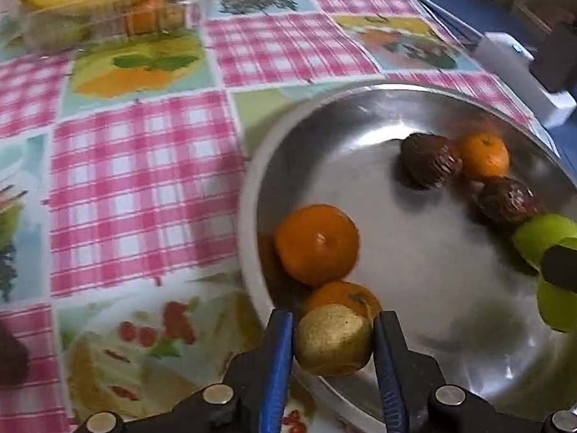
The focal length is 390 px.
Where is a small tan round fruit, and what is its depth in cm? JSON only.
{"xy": [330, 337], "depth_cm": 10.6}
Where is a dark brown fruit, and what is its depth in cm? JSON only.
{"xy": [429, 157], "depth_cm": 23.0}
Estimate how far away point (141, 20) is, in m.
0.267
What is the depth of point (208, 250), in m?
0.195
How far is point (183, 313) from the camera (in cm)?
17.4
